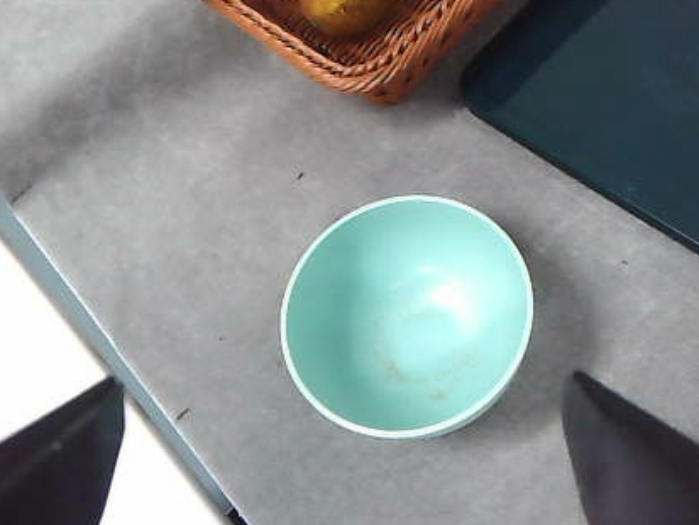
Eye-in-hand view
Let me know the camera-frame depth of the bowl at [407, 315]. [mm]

413 mm

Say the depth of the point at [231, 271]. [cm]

46.1 cm

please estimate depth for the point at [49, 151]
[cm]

55.0 cm

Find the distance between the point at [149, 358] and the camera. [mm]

451 mm

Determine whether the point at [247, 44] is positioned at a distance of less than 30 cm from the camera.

nope

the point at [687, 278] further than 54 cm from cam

nope

